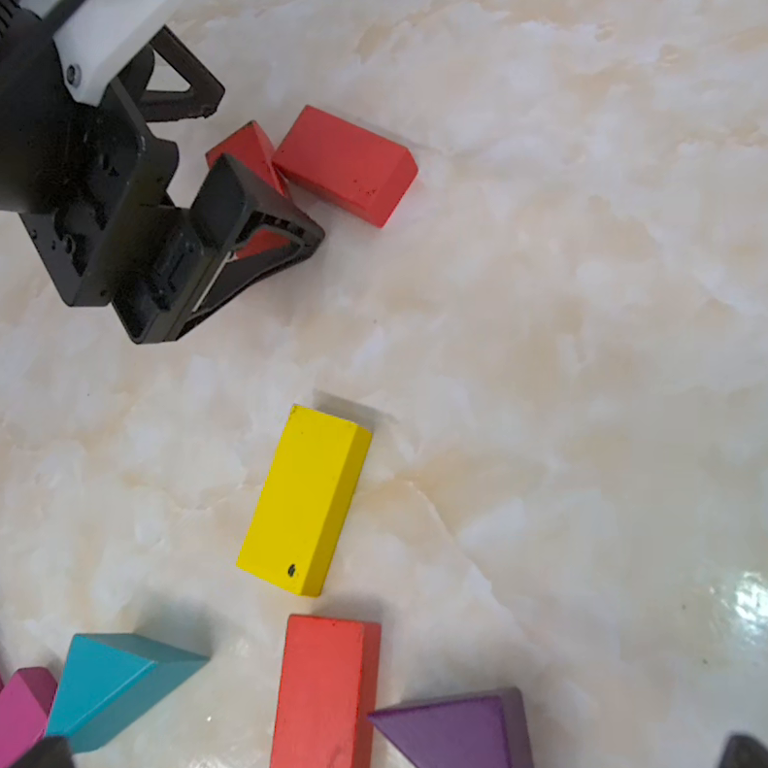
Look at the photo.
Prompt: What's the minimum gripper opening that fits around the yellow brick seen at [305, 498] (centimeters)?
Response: About 3.3 cm

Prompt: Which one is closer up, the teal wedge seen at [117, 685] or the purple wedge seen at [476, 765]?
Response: The purple wedge

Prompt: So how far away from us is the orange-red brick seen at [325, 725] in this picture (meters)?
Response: About 0.209 m

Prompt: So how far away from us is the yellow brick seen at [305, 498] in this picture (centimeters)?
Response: About 23.5 cm

